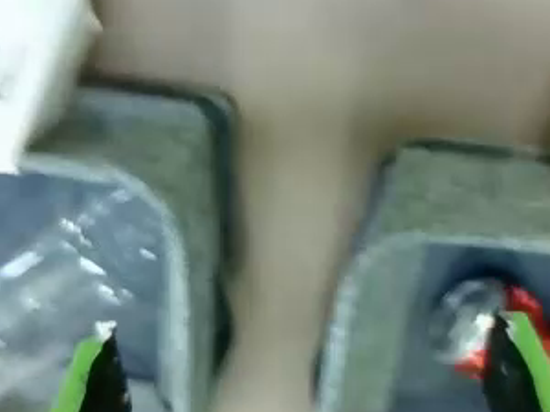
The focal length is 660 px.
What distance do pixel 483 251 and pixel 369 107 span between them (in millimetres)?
96

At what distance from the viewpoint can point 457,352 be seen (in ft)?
1.063

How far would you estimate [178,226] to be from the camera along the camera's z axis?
254 mm

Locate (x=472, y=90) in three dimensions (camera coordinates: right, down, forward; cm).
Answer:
(9.5, -5.6, 31.3)

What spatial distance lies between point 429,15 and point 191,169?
0.432 feet

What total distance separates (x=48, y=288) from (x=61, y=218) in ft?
0.175

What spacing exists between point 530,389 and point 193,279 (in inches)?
7.03

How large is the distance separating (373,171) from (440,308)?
0.085 meters

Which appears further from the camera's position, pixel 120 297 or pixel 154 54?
pixel 120 297

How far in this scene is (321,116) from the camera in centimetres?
33.0

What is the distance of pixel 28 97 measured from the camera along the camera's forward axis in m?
0.259

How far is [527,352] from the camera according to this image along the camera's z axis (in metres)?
0.124

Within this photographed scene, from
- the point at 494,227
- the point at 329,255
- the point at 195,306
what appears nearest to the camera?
the point at 494,227

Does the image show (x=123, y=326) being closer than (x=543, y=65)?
No

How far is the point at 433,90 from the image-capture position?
0.316 metres

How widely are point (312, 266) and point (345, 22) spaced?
134mm

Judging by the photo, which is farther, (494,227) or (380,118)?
(380,118)

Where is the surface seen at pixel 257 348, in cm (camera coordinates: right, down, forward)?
(-1.1, 8.6, 39.8)

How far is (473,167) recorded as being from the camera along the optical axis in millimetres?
297

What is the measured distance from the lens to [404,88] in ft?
1.041

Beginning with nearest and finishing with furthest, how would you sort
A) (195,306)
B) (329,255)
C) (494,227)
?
(494,227), (195,306), (329,255)

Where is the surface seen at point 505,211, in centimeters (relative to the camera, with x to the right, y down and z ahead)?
(9.1, 0.2, 25.6)

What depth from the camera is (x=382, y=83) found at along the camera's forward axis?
31.8cm
